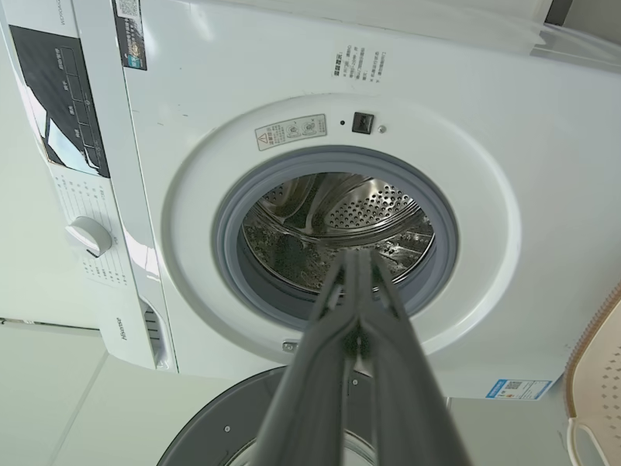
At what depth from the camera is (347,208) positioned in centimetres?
92.9

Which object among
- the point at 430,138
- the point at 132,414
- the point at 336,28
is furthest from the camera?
the point at 132,414

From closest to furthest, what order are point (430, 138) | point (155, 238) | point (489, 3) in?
point (430, 138), point (155, 238), point (489, 3)

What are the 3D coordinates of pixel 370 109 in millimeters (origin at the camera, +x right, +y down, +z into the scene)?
(65, -134, 413)

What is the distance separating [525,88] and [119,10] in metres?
0.392

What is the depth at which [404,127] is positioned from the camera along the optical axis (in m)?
0.421

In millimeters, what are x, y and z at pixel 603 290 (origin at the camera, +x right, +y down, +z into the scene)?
(438, 86, 523)

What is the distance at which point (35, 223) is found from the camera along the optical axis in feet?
4.004

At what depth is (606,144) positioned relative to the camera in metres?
0.393

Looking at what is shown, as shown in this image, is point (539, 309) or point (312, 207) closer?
point (539, 309)

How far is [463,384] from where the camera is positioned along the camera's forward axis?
0.686 meters

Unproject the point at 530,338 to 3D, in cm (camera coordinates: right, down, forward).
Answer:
(36.5, 17.6, 59.5)

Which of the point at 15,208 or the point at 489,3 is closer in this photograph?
the point at 489,3

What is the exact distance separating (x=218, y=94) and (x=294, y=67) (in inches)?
3.31

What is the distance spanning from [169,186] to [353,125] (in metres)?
0.229

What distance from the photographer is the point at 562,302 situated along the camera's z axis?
1.777 feet

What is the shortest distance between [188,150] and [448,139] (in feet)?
0.958

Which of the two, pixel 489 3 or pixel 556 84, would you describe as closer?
pixel 556 84

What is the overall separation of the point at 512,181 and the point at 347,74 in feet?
0.745

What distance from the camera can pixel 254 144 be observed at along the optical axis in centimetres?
45.0

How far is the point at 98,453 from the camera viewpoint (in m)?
1.009

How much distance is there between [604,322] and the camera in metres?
0.442

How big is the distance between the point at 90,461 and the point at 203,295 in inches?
28.63
